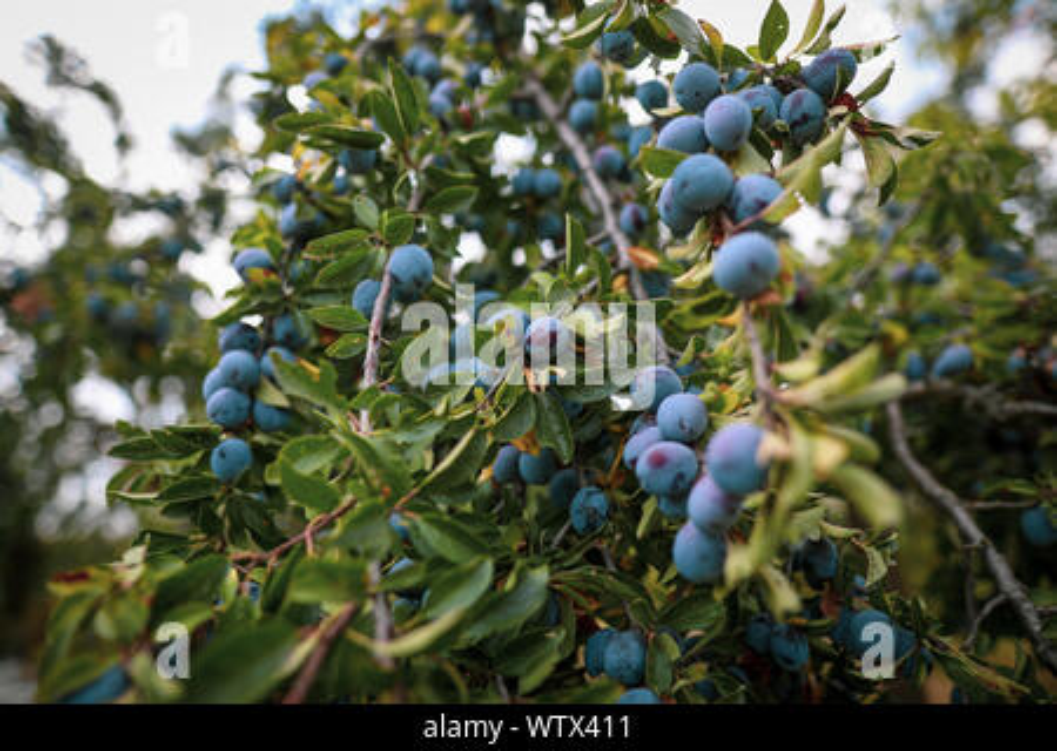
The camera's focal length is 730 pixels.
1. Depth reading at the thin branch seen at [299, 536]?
17.3cm
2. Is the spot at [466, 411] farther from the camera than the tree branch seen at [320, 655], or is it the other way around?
the spot at [466, 411]
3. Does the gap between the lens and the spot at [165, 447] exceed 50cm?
nope
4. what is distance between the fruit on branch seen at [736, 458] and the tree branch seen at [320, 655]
8.9cm
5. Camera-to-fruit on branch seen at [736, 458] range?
14.2cm
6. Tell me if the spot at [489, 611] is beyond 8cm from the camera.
yep
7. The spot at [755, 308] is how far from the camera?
16.1cm
